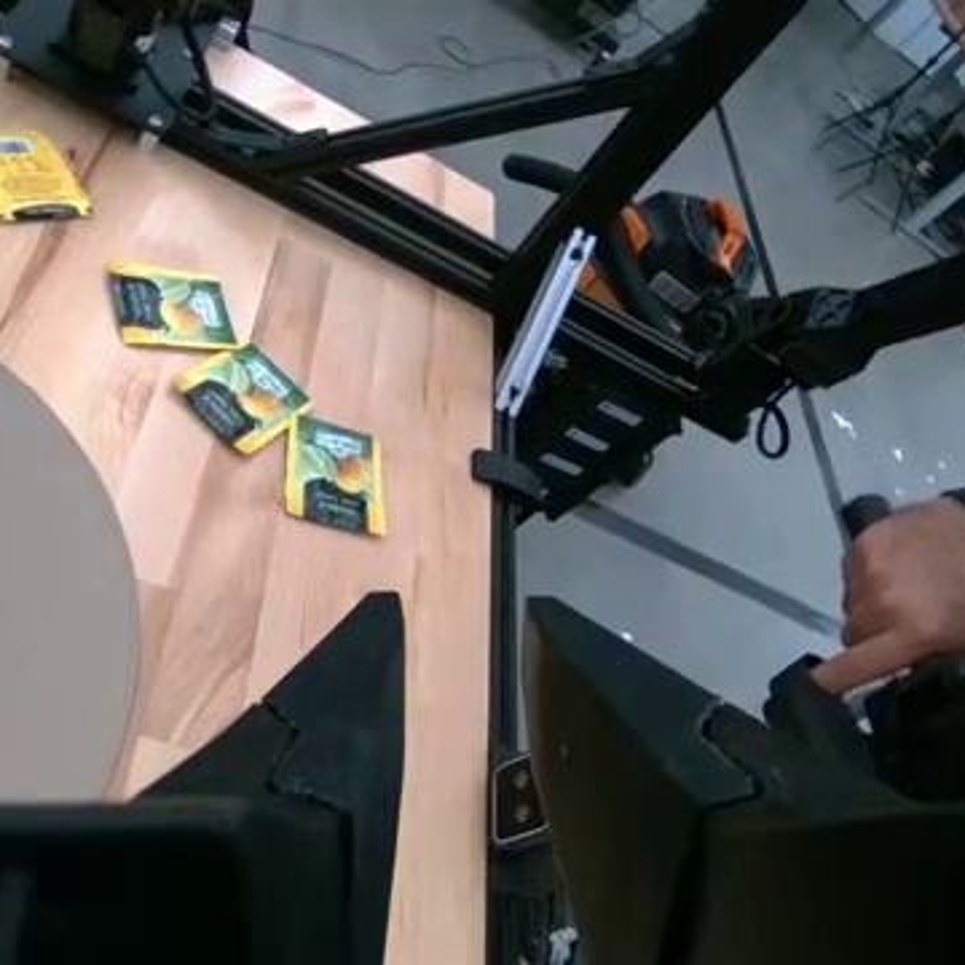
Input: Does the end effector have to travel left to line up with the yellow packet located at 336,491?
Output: Yep
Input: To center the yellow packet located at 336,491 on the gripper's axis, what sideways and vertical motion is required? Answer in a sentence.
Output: The alignment correction needed for the yellow packet located at 336,491 in the gripper frame is 1.7 in to the left and 5.2 in down.
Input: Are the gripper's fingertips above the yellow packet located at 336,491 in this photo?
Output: Nope.
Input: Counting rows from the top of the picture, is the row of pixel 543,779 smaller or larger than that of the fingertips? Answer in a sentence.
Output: The row number is larger for pixel 543,779.
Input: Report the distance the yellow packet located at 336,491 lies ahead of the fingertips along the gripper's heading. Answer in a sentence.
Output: Projected onto the approach axis, the distance from the fingertips to the yellow packet located at 336,491 comes to 16.3 in.
